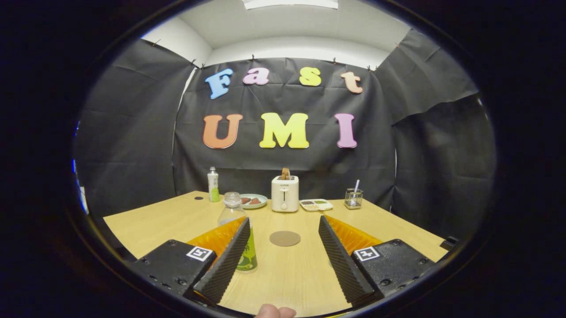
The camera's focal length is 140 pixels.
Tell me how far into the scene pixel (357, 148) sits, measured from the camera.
Approx. 96 centimeters.

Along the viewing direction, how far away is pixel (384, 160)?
Approx. 92 centimeters.

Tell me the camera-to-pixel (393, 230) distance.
Approx. 32 centimeters.

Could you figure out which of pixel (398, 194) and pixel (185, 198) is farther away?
Pixel (398, 194).

